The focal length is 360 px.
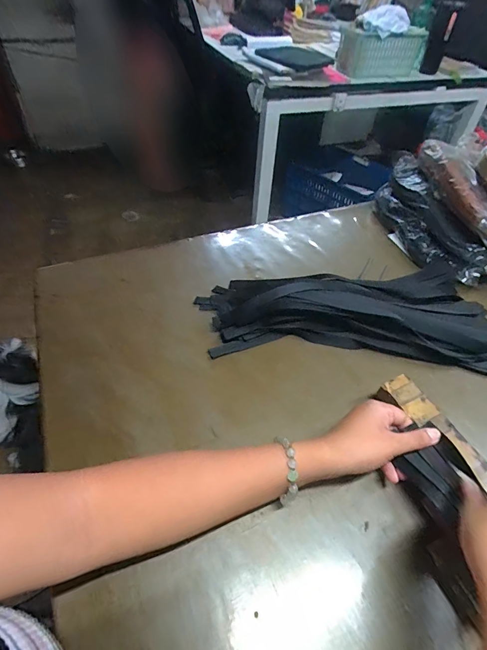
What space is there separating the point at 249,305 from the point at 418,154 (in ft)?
1.546

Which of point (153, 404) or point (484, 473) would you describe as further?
point (153, 404)

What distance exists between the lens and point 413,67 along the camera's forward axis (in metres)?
1.381

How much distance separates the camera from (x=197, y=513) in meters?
0.287

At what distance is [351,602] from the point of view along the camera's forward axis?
314mm

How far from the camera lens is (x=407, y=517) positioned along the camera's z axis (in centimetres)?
36.3

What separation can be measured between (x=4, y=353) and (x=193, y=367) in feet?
2.764

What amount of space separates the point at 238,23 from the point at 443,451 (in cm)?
249.4

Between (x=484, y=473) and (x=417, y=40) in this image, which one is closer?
(x=484, y=473)

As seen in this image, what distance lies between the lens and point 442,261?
1.921ft

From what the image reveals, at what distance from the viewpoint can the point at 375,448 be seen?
0.346 meters

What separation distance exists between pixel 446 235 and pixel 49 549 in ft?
2.117

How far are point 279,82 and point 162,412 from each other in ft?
3.873

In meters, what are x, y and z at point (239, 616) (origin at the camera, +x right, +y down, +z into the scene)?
(-0.003, 0.248, 0.305)

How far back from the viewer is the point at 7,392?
103.4 cm

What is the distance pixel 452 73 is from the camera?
4.775 ft

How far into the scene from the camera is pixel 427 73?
55.17 inches

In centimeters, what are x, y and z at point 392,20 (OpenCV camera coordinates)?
(51.1, -104.2, 122.7)

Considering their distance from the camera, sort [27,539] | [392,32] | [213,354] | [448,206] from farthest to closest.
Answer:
[392,32] → [448,206] → [213,354] → [27,539]

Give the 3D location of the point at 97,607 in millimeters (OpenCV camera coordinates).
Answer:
(-123, 237, 302)

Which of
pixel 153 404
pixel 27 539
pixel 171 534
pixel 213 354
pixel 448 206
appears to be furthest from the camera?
pixel 448 206

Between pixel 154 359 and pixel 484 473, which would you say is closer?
pixel 484 473

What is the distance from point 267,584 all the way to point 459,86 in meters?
1.793
